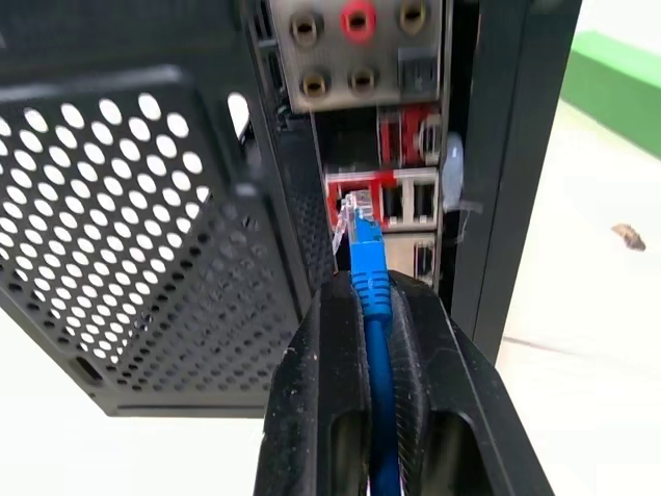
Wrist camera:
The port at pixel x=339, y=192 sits 12 cm from the camera.
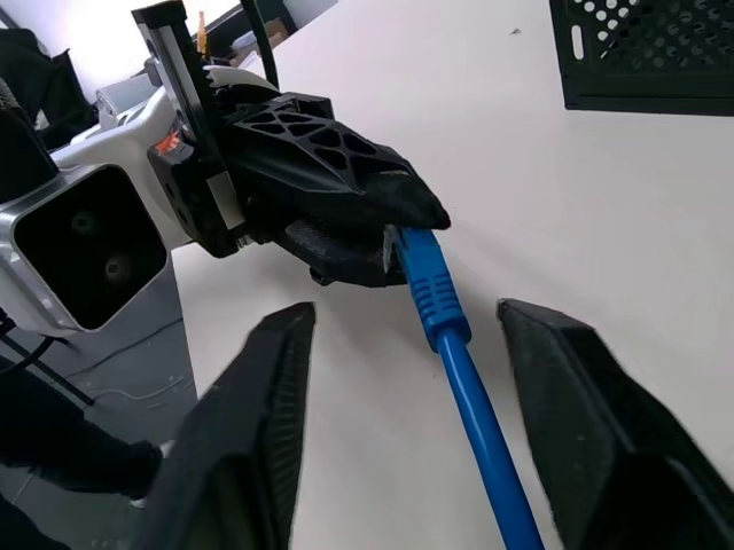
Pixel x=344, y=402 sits 21 cm from the camera.
